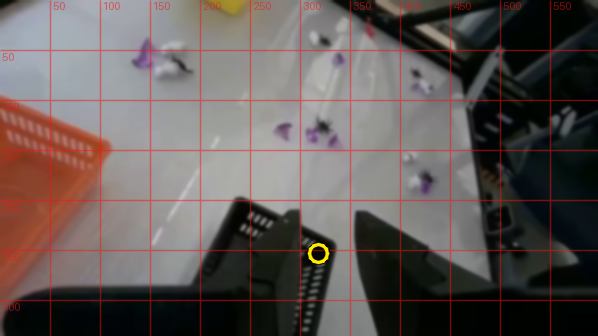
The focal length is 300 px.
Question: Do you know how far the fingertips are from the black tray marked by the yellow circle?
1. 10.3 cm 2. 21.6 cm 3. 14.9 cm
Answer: 2.

